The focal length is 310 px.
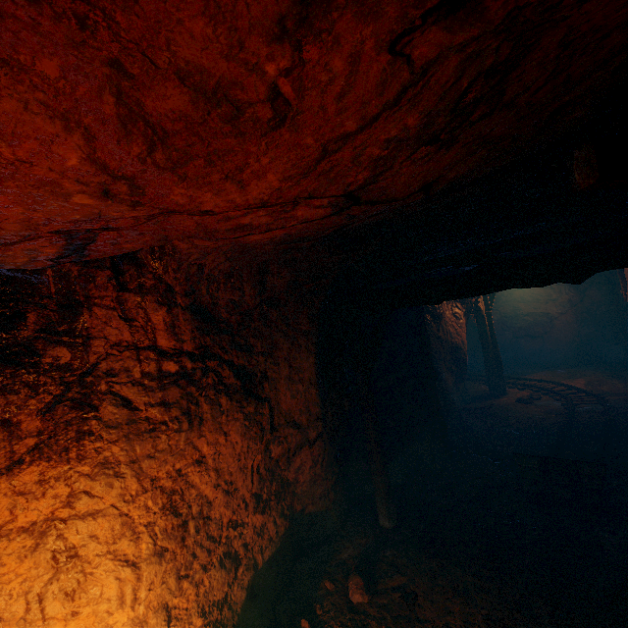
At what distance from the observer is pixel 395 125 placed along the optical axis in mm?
1324

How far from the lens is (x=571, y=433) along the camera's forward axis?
291 inches

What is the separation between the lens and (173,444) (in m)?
3.36

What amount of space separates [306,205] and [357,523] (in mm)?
5751

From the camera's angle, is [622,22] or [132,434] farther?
[132,434]

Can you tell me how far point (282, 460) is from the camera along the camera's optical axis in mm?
4746

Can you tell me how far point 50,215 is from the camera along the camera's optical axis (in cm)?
169

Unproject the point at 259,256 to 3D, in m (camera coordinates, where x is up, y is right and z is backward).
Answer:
(0.68, -0.64, -3.70)

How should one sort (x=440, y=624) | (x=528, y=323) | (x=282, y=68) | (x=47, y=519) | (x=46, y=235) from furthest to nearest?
1. (x=528, y=323)
2. (x=440, y=624)
3. (x=47, y=519)
4. (x=46, y=235)
5. (x=282, y=68)

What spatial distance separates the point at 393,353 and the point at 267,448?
3523 mm

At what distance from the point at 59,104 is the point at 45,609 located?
378cm

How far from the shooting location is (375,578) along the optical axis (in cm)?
445

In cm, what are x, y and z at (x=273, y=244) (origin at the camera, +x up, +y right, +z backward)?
(71, -42, -323)

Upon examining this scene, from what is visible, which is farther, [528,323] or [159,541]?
[528,323]

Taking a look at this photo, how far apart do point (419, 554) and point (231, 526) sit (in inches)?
110

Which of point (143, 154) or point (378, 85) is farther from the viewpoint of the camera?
point (143, 154)

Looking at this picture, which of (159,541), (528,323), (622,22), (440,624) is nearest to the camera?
(622,22)

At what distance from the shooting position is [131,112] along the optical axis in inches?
44.9

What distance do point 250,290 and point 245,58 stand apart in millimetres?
3349

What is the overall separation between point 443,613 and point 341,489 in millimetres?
2243

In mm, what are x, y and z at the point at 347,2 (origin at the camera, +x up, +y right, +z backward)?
(777, 84, -783)

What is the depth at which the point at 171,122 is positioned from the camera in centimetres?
120

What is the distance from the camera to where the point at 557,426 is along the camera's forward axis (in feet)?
25.9
